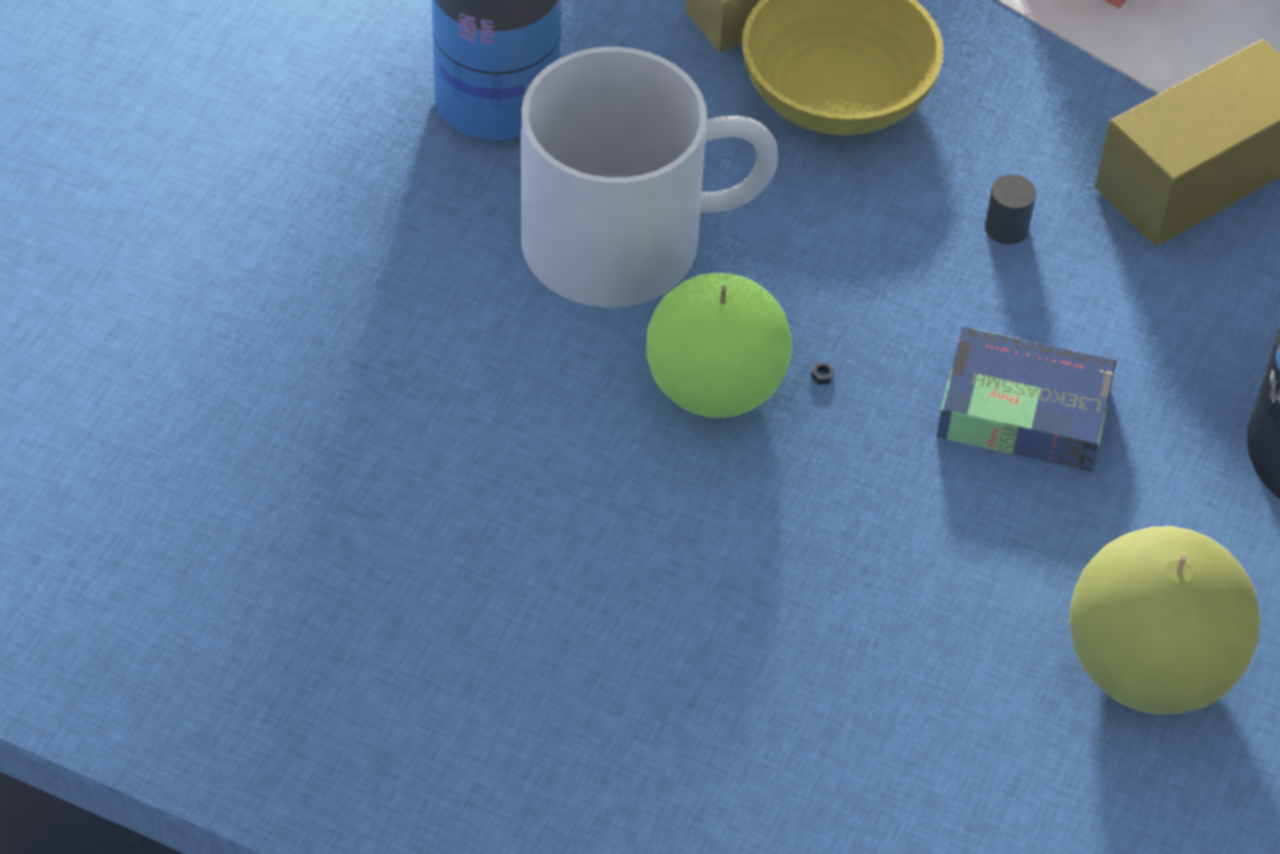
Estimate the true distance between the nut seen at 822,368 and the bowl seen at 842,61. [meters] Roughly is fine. Approx. 0.2m
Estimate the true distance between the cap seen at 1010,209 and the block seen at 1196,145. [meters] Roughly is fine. Approx. 0.1m
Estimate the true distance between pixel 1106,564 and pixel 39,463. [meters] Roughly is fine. Approx. 0.5m
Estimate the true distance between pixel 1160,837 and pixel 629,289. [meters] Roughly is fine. Approx. 0.4m
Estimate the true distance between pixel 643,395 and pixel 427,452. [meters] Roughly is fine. Approx. 0.1m
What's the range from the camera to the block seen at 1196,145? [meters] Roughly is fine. Approx. 1.5m
